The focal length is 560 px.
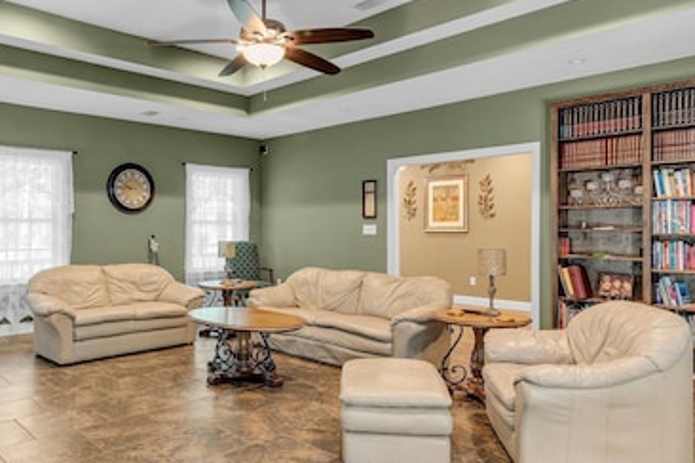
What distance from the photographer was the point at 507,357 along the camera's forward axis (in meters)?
3.71

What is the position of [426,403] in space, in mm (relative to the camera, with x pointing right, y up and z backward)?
(390, -877, -2922)

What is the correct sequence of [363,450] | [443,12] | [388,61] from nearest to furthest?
[363,450] < [443,12] < [388,61]

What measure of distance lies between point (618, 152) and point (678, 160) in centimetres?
46

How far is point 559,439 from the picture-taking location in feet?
9.45

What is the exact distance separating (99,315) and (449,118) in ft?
13.8

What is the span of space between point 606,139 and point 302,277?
10.5ft

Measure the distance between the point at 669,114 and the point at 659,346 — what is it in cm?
292

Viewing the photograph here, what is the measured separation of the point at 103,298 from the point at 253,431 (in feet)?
10.1

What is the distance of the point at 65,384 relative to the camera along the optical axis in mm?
4256

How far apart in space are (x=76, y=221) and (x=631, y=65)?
19.7 feet

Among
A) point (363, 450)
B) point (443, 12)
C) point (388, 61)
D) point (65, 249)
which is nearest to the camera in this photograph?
point (363, 450)

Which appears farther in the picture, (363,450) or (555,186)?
(555,186)

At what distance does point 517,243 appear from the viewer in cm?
828

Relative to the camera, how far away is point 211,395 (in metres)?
4.09

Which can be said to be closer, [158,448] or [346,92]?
[158,448]

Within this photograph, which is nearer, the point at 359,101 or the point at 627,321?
the point at 627,321

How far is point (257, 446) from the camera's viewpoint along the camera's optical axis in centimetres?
319

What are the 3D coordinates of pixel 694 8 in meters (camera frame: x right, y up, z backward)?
(2.22, 1.44, -3.85)

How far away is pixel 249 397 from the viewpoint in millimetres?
4076

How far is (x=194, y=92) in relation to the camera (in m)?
6.32

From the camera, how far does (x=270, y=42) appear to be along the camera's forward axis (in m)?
3.57

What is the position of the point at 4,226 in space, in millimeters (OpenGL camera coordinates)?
(-3839, 54, -5926)
